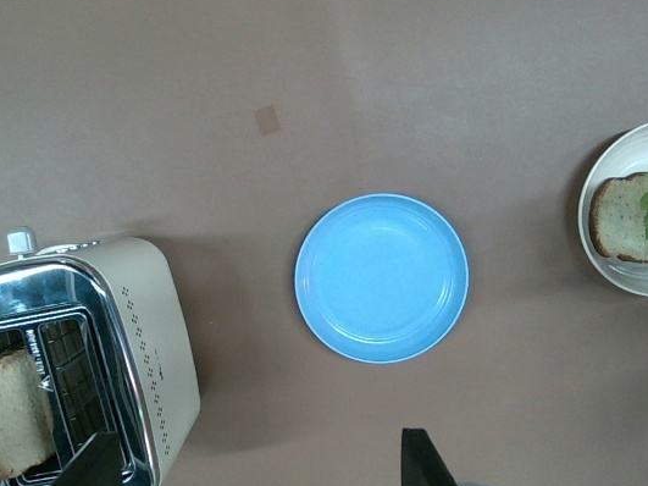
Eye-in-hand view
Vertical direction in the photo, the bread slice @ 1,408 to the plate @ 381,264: up.
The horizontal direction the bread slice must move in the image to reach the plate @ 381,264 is right.
